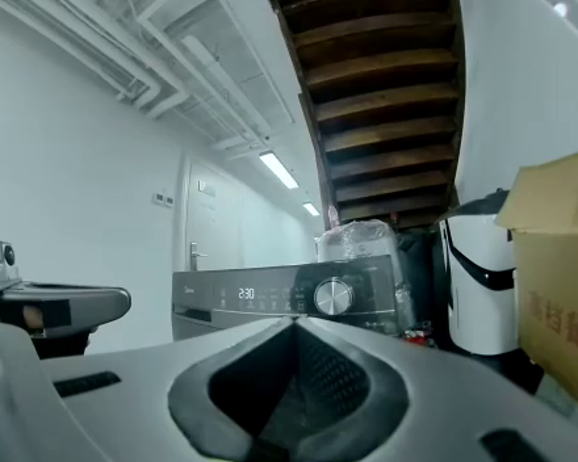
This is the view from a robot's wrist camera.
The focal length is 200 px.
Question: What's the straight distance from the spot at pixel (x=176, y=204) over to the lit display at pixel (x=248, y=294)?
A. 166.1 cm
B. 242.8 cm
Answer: A.

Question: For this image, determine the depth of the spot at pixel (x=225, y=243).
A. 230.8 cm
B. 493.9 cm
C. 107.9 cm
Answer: A.

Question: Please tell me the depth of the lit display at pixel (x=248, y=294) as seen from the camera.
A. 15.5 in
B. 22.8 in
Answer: A.

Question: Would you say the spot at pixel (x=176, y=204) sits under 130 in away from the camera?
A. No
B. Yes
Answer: B.

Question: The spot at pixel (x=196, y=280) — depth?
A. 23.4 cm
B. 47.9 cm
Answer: B.

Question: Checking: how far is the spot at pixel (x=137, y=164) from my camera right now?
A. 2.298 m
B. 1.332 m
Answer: B.

